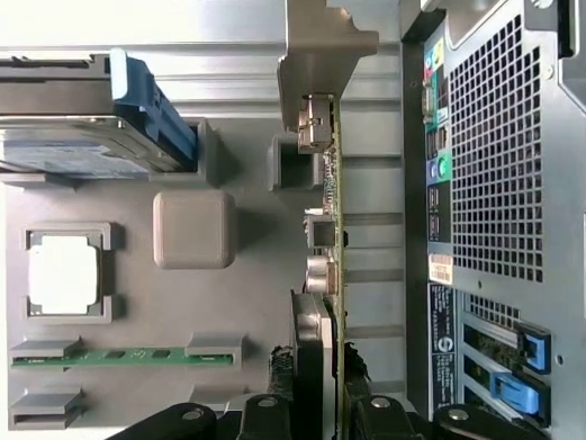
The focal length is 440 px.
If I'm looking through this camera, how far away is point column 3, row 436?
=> 29.9 cm
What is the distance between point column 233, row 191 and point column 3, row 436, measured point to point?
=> 23.3 cm
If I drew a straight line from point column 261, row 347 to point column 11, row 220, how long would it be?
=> 18.9 cm
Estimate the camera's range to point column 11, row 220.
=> 29.5 cm
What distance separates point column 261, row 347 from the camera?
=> 30.1 cm
